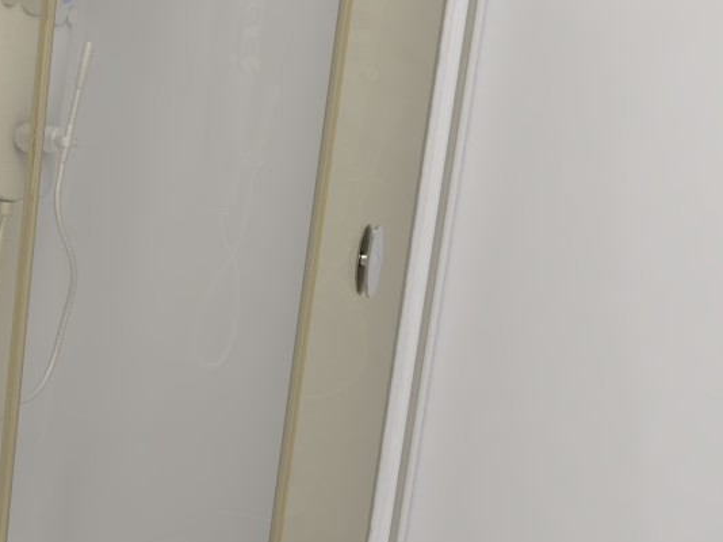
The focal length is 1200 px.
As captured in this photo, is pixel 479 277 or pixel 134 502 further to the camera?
pixel 134 502

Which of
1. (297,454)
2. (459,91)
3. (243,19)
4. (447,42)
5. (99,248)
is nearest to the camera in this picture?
(297,454)

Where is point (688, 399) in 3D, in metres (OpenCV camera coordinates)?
(0.55, 0.22, 2.02)

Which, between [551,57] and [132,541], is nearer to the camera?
[551,57]

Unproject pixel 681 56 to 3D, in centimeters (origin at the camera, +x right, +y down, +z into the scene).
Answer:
(52, -35, 201)

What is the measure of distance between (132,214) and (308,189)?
1.33ft

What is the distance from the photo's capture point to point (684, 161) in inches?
79.3

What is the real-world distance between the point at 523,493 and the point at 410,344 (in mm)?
393

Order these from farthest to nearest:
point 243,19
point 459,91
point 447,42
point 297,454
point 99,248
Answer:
point 99,248 → point 243,19 → point 459,91 → point 447,42 → point 297,454

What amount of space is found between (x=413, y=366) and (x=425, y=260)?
0.18 m

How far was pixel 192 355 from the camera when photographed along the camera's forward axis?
2406 mm

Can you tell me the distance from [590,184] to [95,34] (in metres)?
1.07

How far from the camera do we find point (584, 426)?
6.86ft

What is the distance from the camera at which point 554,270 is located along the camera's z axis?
2106 mm

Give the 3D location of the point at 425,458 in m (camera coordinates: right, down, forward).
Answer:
(0.12, 0.35, 2.21)

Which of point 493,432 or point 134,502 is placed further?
point 134,502

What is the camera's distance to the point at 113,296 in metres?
2.48

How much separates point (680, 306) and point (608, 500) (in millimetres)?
358

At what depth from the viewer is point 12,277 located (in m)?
1.58

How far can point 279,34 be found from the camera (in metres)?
2.30

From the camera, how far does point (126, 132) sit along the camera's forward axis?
8.06 feet

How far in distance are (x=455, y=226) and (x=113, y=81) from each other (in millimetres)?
792

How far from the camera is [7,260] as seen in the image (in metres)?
1.58
